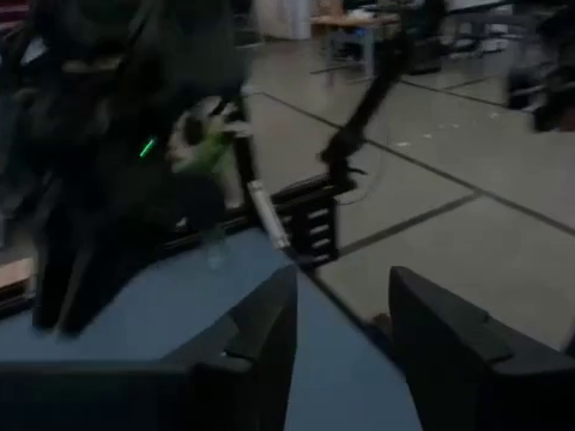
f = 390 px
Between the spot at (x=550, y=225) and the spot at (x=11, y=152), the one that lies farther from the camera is the spot at (x=550, y=225).
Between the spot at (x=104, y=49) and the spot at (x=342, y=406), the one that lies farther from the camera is the spot at (x=342, y=406).
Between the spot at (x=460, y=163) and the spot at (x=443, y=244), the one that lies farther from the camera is the spot at (x=460, y=163).
